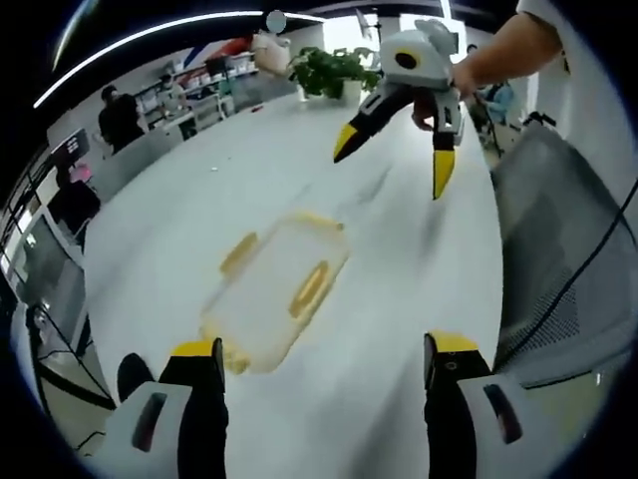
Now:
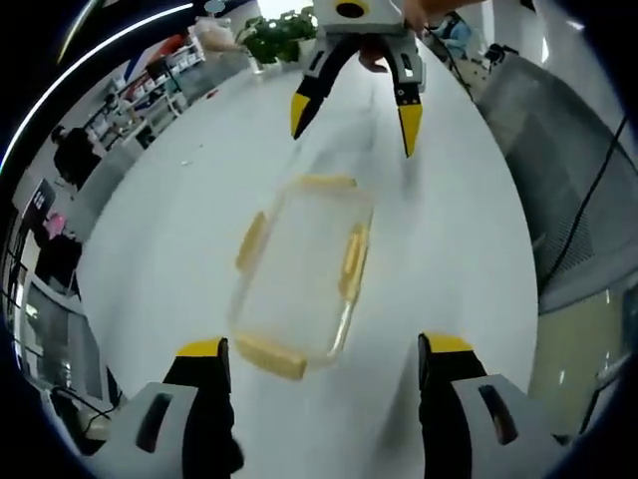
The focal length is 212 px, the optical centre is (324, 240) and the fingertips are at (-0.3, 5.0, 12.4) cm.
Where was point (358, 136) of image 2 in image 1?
[365, 185]
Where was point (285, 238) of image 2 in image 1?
[268, 259]
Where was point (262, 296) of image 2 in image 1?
[233, 300]
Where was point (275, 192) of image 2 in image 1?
[277, 218]
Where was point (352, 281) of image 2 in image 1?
[305, 308]
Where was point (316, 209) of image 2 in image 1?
[301, 241]
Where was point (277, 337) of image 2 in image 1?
[235, 335]
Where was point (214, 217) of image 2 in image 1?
[220, 224]
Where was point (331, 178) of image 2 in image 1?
[322, 219]
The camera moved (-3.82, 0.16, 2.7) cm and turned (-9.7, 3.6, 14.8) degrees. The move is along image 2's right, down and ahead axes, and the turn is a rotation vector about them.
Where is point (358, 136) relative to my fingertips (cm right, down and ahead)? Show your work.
Match in image 1: (365, 185)
Lens distortion: too large to triangulate
Depth ~ 28.1 cm
Right of the camera ~ 5.0 cm
Down from the camera ~ -15.3 cm
Offset = (right, down, depth) - fingertips = (5.0, -15.3, 28.1) - (-0.3, 5.0, 12.4) = (5.3, -20.3, 15.7) cm
Is that point where the fingertips would close? no
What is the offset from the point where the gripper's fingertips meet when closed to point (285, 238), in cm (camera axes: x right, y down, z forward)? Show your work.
Match in image 1: (268, 259)
Lens distortion: small
With the camera's turn undone = (268, 259) rotated by (9.7, -3.6, -14.8) degrees = (256, 239)
Disparity in x = 256 - 285 = -29 px
Pixels from centre = 256 - 324 = -68 px
Depth = (focal length * move right - pixels from centre * move ahead) / disparity = (212 * (-3.82) - (-68) * 2.7) / (-29) = (-809.84 - (-183.6)) / (-29) = -626.24 / (-29) = 21.6 cm
Right of the camera = (x - centre x) * depth / focal length = (285 - 324) * 21.6 / 212 = -4.0 cm
Down from the camera = (y - centre y) * depth / focal length = (238 - 240) * 21.6 / 212 = -0.2 cm
Offset = (right, down, depth) - fingertips = (-4.0, -0.2, 21.6) - (-0.3, 5.0, 12.4) = (-3.7, -5.2, 9.2) cm
Is that point where the fingertips would close? no
